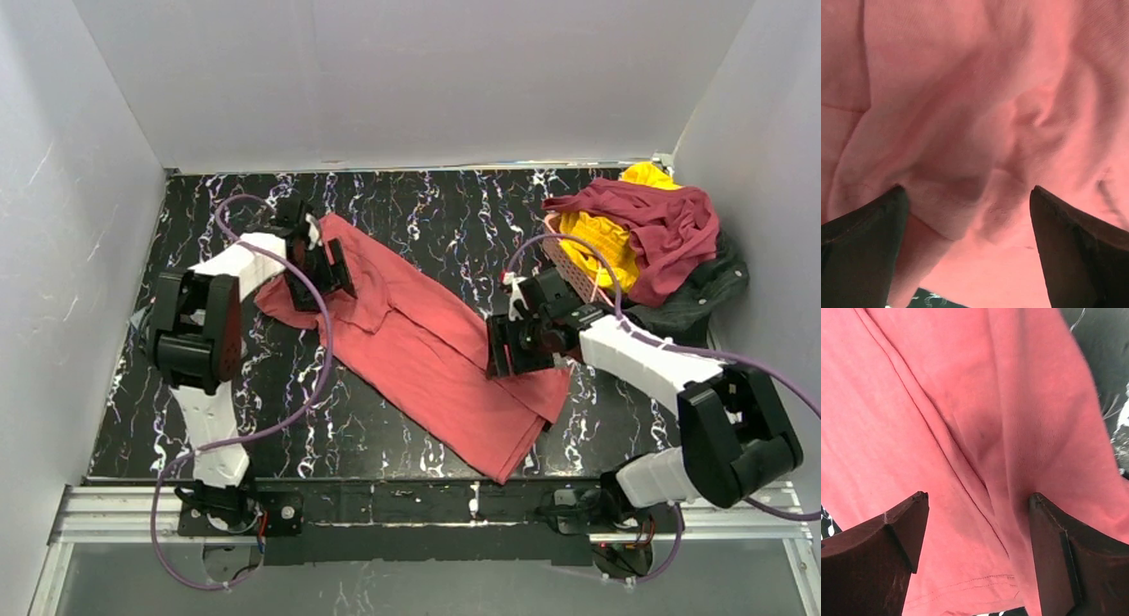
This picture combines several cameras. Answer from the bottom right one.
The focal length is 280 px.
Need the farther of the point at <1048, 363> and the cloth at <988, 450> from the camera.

the cloth at <988, 450>

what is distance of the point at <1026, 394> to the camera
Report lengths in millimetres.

135 mm

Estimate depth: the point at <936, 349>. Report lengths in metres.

0.151 m

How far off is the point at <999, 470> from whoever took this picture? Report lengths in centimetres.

16.3 cm

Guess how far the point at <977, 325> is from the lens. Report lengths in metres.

0.138 m

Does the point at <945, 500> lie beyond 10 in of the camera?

no

